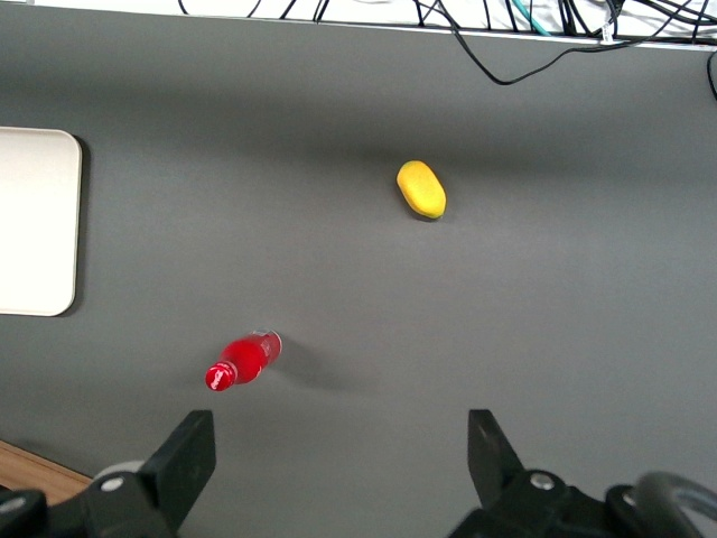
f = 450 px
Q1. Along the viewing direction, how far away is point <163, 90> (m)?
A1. Approximately 0.637 m.

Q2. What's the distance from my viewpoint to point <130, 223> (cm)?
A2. Approximately 64.6 cm.

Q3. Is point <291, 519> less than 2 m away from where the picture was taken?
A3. Yes.

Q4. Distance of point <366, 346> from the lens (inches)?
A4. Approximately 25.2 in.

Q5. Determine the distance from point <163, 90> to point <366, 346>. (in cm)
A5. Approximately 46.8 cm.

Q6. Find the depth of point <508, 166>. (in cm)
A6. Approximately 62.8 cm.

